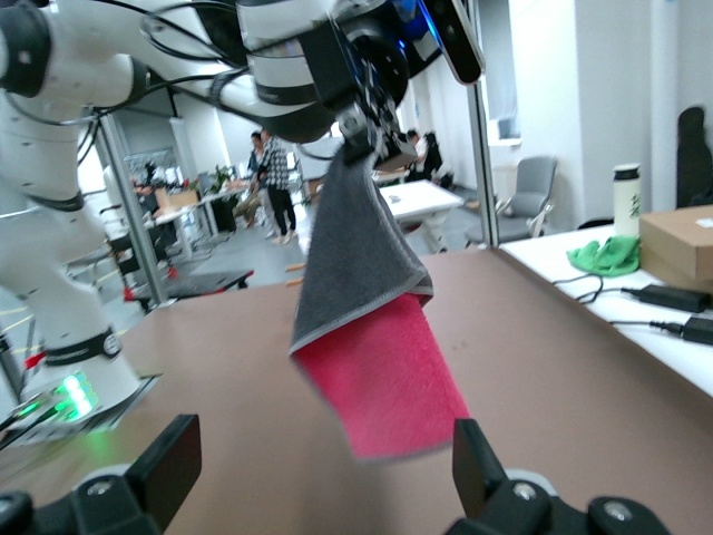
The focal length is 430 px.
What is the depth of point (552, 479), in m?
0.48
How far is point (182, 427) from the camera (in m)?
0.14
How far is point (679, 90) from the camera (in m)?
2.21
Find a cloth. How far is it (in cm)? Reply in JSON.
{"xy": [615, 259], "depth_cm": 100.9}
